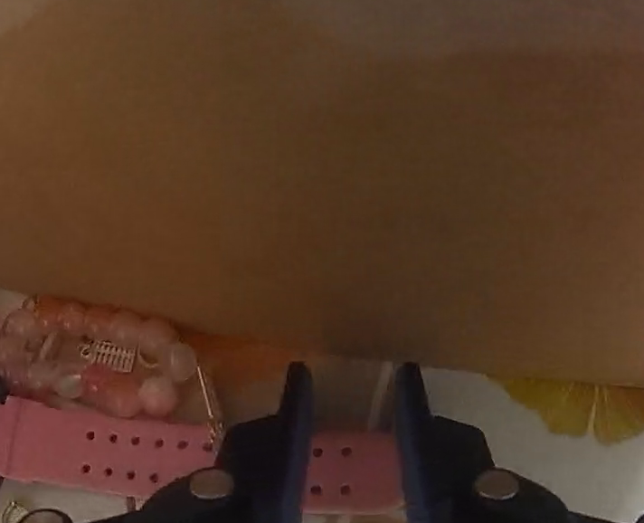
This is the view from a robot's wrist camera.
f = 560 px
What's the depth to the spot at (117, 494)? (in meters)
Approx. 0.089 m
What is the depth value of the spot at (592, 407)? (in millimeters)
Approx. 86 mm
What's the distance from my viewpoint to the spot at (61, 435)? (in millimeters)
Approx. 94 mm
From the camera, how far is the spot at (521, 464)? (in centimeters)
Approx. 8.4 cm
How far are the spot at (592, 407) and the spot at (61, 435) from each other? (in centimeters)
Approx. 9.8 cm
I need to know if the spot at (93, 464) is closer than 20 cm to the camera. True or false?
True
